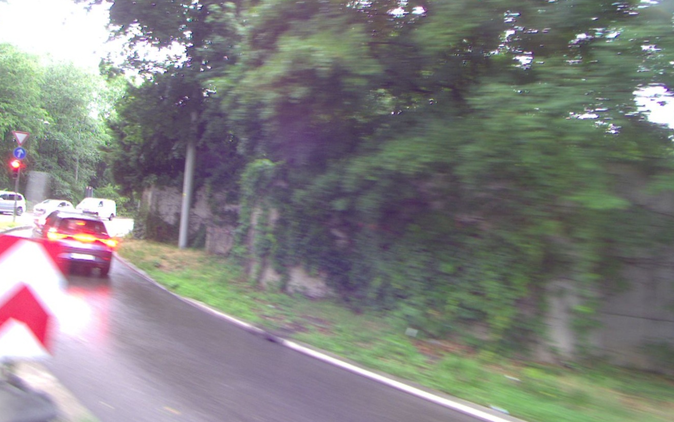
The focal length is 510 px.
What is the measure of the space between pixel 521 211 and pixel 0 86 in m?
57.4

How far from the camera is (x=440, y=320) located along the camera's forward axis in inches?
347

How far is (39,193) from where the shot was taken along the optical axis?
56625 millimetres

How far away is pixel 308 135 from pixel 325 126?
37 centimetres

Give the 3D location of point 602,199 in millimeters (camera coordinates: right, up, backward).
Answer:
(2894, 115, -6004)

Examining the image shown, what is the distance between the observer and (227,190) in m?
19.5

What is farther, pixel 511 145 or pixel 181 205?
pixel 181 205

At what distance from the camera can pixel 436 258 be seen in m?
8.71

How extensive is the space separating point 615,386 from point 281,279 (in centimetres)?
716

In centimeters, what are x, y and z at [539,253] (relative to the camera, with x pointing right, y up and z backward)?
(272, -57, -724)

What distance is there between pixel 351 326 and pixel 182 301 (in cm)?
412

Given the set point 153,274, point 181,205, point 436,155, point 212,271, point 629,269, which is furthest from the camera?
point 181,205

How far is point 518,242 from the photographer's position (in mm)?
7828

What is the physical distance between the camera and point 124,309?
861 cm

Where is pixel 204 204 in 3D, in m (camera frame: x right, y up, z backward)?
(-6.00, 0.27, -22.38)

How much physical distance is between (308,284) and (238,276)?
2.48 m

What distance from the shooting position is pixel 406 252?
8787 millimetres

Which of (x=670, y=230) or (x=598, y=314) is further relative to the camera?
(x=598, y=314)

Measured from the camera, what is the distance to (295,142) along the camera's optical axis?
32.3ft

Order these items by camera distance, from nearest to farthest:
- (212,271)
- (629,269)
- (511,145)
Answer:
(511,145) → (629,269) → (212,271)

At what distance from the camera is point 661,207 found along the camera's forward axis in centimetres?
921

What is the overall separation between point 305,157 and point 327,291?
3.97 metres

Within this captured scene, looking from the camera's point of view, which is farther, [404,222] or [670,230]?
[404,222]
